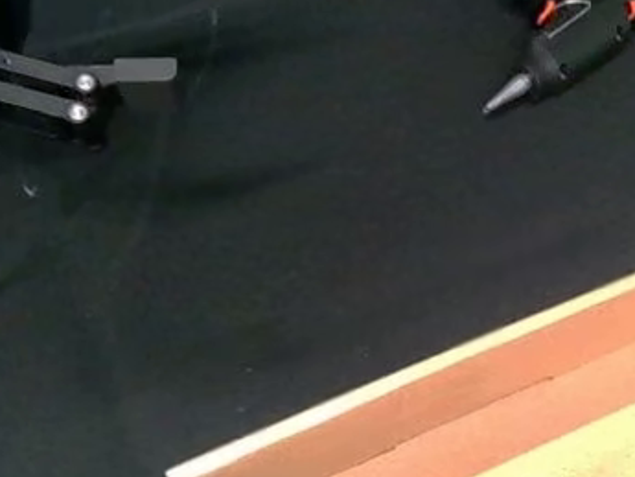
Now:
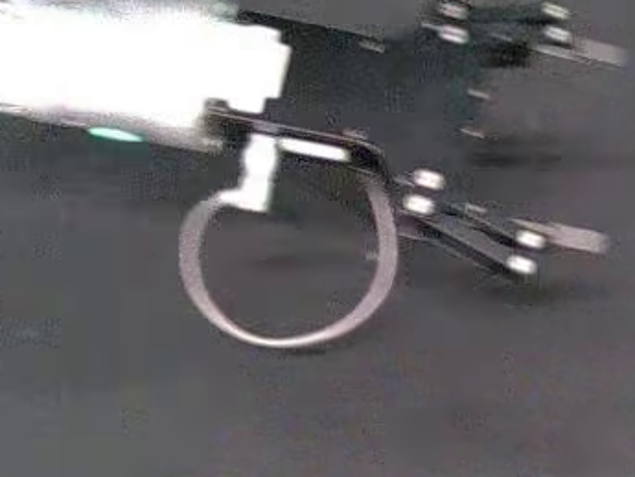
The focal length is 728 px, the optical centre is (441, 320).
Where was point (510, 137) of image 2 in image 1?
[190, 39]
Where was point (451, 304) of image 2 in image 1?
[125, 219]
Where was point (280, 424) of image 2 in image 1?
out of view
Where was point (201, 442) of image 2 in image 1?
out of view
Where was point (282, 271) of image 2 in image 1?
out of view
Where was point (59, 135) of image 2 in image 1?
out of view
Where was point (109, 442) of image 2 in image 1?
out of view
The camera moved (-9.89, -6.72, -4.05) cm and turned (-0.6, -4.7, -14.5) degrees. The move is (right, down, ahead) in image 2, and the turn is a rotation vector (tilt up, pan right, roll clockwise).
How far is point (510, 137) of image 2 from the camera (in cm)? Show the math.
Match in image 1: (190, 39)
Lens distortion: small
Corrected for the turn = (190, 39) rotated by (0.6, 4.7, 14.5) degrees = (331, -10)
Parallax in x = 331 - 510 = -179 px
Pixels from centre = 331 - 441 = -110 px
Depth = (focal length * move right - pixels from centre * move ahead) / parallax = (728 * (-9.89) - (-110) * (-4.05)) / (-179) = (-7199.92 - 445.5) / (-179) = -7645.42 / (-179) = 42.7 cm
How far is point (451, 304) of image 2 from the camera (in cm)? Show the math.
Match in image 1: (125, 219)
Lens distortion: small
Corrected for the turn = (125, 219) rotated by (0.6, 4.7, 14.5) degrees = (227, 148)
Parallax in x = 227 - 451 = -224 px
Pixels from centre = 227 - 441 = -214 px
Depth = (focal length * move right - pixels from centre * move ahead) / parallax = (728 * (-9.89) - (-214) * (-4.05)) / (-224) = (-7199.92 - 866.7) / (-224) = -8066.62 / (-224) = 36.0 cm
